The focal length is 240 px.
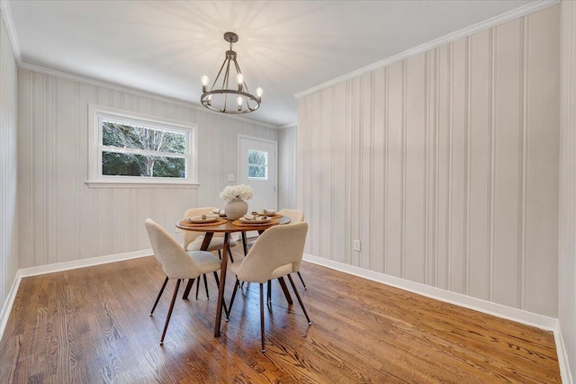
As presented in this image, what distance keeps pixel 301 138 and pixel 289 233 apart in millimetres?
2216

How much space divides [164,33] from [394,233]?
2883mm

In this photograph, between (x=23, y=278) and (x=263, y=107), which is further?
(x=263, y=107)

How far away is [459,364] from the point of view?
1445 millimetres

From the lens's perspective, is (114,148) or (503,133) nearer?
(503,133)

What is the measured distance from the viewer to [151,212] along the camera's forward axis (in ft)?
11.9

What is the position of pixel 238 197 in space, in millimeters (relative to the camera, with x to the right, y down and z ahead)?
(-427, 46, 2092)

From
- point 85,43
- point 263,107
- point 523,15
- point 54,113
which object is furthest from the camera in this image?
point 263,107

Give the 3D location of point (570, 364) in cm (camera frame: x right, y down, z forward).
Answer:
(146, 90, 127)

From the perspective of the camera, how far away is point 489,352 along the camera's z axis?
5.10 feet

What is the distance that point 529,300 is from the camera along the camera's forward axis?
1850mm

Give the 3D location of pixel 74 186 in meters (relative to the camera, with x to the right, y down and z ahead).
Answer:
(-2.64, -0.07, 3.02)

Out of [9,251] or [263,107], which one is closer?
[9,251]

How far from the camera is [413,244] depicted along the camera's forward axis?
242 cm

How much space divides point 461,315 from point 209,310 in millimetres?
2072

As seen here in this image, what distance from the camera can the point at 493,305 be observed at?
1995mm

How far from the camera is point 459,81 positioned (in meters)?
2.14

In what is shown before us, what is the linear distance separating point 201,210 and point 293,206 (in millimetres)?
2745

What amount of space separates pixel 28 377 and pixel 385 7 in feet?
10.6

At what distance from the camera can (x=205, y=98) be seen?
2.24 m

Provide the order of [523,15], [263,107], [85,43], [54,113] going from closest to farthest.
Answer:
[523,15], [85,43], [54,113], [263,107]

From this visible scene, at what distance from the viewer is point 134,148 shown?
3.52 m

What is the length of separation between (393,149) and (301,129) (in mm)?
1396
